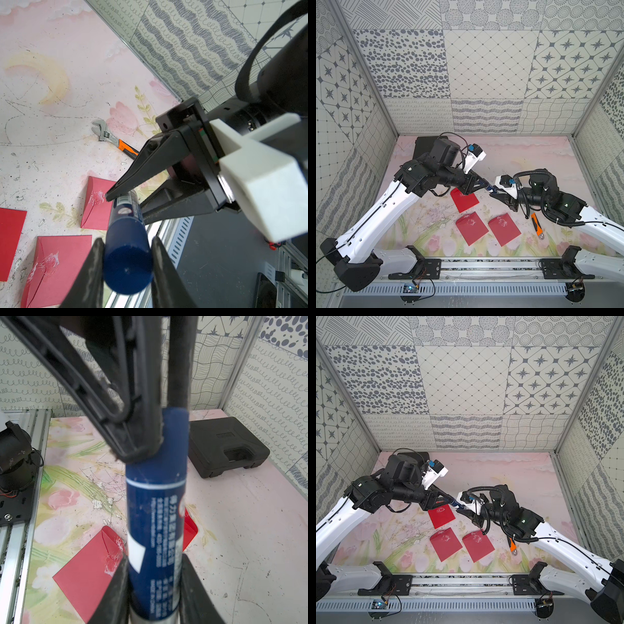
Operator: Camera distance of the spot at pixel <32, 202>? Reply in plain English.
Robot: I'd say 0.32 m.
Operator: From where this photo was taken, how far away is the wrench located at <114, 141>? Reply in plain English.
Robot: That's 0.47 m.
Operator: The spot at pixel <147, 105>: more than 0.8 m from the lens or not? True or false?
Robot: False.
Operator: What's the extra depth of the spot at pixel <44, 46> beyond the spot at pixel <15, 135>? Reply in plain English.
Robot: 0.10 m.
